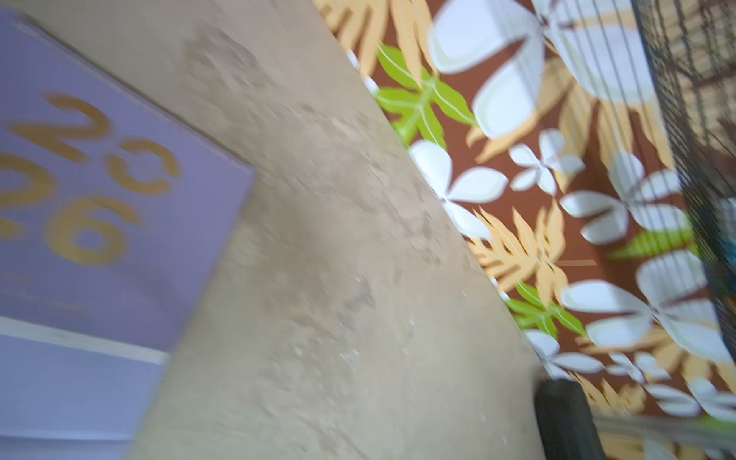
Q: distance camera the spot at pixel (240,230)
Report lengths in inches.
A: 8.0 in or so.
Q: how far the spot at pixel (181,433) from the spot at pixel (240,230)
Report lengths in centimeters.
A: The distance is about 12.4 cm.
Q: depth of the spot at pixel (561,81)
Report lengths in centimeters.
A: Somewhere near 33.3 cm.
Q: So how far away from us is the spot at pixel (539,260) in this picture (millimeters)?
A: The camera is 500 mm from the spot at pixel (539,260).
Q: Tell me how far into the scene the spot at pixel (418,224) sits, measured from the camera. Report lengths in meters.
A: Its depth is about 0.391 m.
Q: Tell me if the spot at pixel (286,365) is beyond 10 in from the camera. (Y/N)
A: N.
